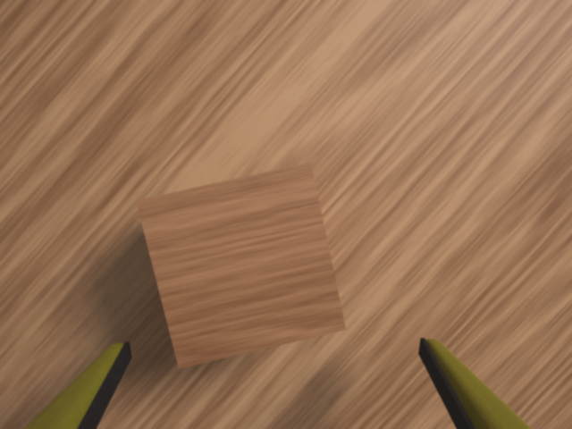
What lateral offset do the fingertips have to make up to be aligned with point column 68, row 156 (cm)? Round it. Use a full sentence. Relative to the jaws, the side-to-side position of point column 68, row 156 is 6 cm to the left.
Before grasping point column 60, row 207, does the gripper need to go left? Yep
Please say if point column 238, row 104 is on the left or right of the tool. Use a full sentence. Relative to the end effector, point column 238, row 104 falls on the left.
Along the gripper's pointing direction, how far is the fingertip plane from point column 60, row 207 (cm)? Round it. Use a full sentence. Along where the gripper points, the separation between its tips and point column 60, row 207 is 3 cm.
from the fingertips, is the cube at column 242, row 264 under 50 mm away Yep
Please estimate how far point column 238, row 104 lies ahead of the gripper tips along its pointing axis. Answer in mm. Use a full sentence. To be level with point column 238, row 104, the gripper must still advance 40 mm.
